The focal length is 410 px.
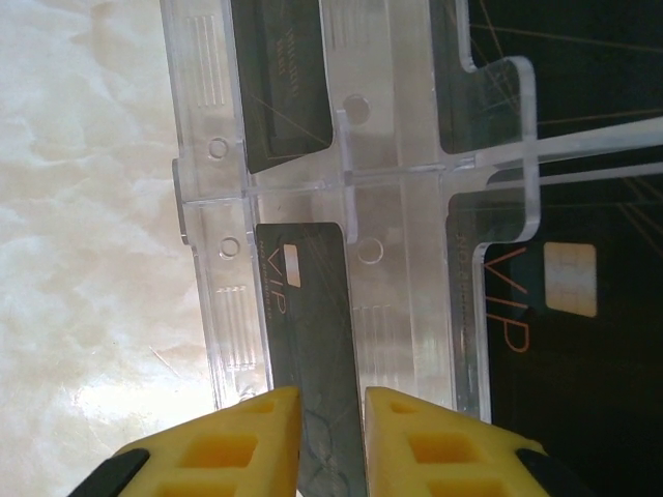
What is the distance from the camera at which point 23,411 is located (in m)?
0.163

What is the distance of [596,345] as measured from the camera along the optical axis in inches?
2.55

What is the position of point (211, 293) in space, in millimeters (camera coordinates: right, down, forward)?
(-46, 16, 157)

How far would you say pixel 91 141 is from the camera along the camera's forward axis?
5.92 inches

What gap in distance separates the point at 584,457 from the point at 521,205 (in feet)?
0.146

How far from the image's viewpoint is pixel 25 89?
14.8cm

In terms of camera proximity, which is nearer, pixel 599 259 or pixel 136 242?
pixel 599 259

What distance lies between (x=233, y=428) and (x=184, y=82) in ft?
0.414

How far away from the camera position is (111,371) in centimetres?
16.1

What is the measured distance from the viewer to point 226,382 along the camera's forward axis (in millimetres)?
160

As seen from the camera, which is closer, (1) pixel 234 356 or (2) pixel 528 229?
(2) pixel 528 229

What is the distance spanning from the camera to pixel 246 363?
6.27 inches

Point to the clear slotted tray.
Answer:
(398,196)

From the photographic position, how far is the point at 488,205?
0.265ft

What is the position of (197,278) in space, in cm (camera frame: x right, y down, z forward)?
(-5.1, 1.0, 15.6)

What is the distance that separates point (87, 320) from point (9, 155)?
68 millimetres

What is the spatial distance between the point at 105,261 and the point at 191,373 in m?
0.055
